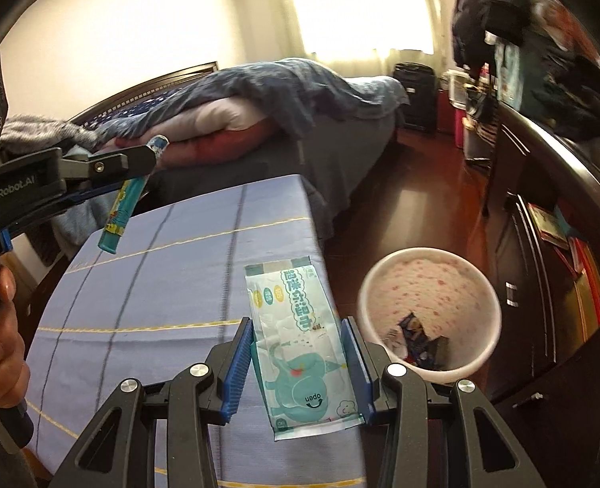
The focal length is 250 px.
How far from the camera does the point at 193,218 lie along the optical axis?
1.323ft

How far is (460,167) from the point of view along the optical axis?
150.1 cm

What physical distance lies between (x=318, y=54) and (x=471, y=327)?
3162 millimetres

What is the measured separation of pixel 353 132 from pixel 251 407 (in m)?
0.977

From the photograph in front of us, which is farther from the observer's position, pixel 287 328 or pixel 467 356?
pixel 467 356

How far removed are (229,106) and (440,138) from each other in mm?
2332

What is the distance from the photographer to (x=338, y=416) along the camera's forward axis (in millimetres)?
86

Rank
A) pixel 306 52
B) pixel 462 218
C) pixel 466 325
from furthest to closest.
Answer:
pixel 306 52 → pixel 462 218 → pixel 466 325

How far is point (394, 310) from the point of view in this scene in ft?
1.501

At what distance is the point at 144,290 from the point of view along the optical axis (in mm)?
282

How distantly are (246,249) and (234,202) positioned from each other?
0.465 feet

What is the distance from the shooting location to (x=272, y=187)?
0.435 m

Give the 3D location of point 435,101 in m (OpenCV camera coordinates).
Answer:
(1.358, -1.457, 1.873)

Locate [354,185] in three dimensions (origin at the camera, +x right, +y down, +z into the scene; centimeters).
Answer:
(24.1, -25.7, 104.1)

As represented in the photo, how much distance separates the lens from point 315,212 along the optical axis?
56.7 cm

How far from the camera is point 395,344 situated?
43.4 centimetres

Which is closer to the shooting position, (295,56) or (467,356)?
(467,356)

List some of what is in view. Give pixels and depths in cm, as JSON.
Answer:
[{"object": "table", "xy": [149, 298], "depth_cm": 26.8}, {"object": "flat wipes pack", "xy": [300, 346], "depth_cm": 10.5}, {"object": "dark red floor", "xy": [420, 194], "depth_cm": 126.7}, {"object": "white bin", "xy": [430, 314], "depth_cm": 43.9}]
